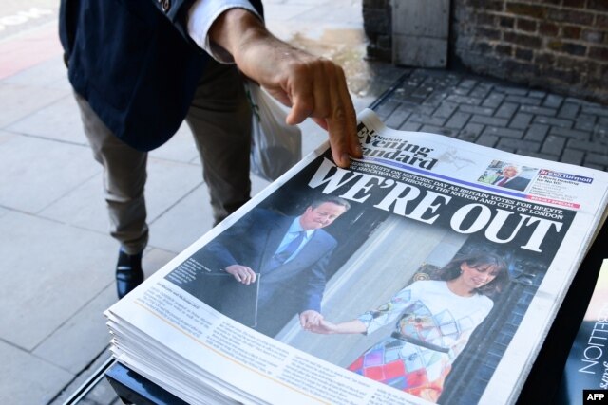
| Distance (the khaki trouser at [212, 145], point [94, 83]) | 1.6 feet. |
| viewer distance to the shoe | 10.3 feet. |
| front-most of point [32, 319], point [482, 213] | Point [482, 213]. |
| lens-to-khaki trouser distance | 9.2 feet. |
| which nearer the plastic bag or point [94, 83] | Point [94, 83]. |
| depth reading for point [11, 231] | 11.9 feet. |
